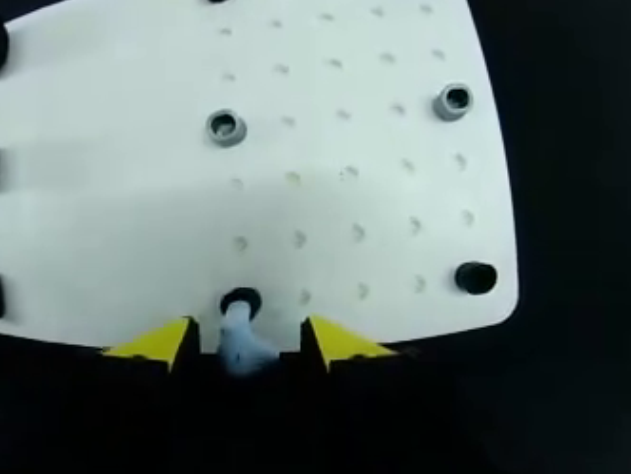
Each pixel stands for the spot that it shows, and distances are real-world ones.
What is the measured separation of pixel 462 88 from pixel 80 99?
150mm

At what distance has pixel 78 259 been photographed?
14.0 cm

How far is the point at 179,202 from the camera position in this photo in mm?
139

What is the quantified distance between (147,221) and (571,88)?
180 mm

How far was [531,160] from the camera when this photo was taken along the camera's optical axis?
13.8cm

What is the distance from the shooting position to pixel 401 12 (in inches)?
5.36

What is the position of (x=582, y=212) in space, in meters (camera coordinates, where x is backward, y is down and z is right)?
(-0.138, -0.005, 0.109)

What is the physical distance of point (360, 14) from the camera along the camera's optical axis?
0.137m

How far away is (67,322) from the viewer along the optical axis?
0.141m

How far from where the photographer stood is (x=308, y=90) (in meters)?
0.138

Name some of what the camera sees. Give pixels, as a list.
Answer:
- round black socket [242,301]
- small pale earbud [244,351]

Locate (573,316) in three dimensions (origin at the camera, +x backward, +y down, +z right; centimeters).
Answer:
(-13.8, 3.6, 10.5)

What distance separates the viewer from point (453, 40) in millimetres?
136

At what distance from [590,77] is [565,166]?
0.046 metres

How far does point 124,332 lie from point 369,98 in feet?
0.417
